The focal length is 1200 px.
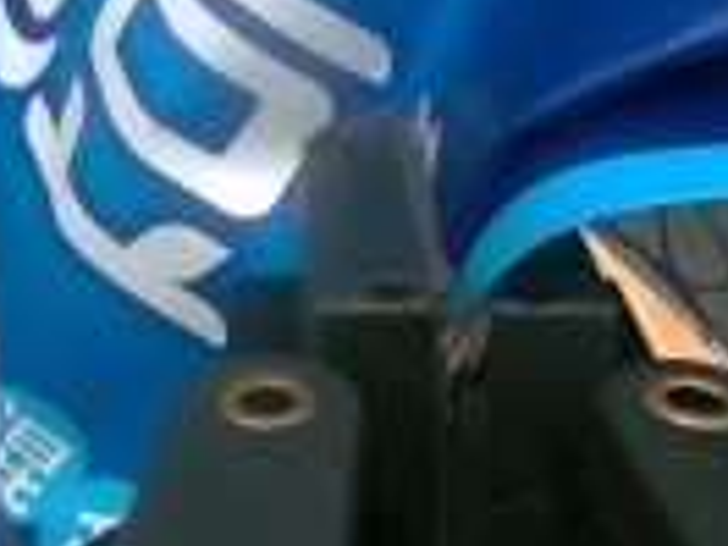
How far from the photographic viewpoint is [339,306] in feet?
0.255

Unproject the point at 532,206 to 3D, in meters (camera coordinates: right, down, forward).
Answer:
(0.011, -0.005, 0.082)

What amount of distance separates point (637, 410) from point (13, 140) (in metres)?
0.086

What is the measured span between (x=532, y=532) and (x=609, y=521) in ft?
0.046

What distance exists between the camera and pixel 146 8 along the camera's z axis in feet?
0.378

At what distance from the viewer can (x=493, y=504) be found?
85 mm

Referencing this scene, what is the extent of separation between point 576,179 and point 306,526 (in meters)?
0.031

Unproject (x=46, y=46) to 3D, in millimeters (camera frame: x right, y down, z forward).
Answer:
(-34, -24, 126)

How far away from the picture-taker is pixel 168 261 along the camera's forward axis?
0.414ft

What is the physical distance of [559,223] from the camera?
0.081 meters

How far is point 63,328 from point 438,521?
7.0 cm

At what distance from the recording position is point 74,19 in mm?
122

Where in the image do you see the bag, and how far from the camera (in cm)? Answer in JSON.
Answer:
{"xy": [228, 52], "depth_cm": 11.2}

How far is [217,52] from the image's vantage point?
4.44 inches

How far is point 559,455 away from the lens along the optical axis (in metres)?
0.081
